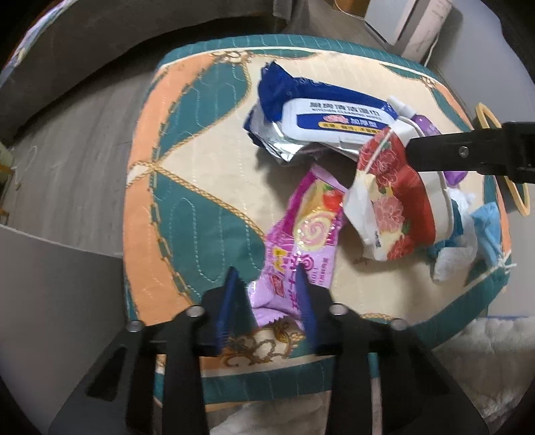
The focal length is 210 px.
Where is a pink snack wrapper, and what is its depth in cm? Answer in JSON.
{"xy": [305, 236], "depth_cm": 13.0}
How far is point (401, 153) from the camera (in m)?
0.11
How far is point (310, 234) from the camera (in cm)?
13.0
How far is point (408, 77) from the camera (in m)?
0.21
